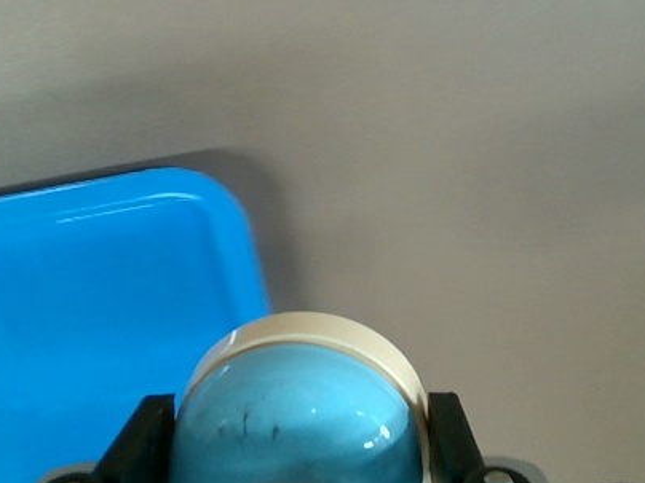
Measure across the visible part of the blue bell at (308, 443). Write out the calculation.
Real span ≈ 5.6 cm
Endpoints: (173, 443), (427, 443)
Apparent span = 427 - 173 = 254 px
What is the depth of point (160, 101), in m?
0.312
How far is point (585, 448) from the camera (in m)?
0.379
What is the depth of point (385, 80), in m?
0.310
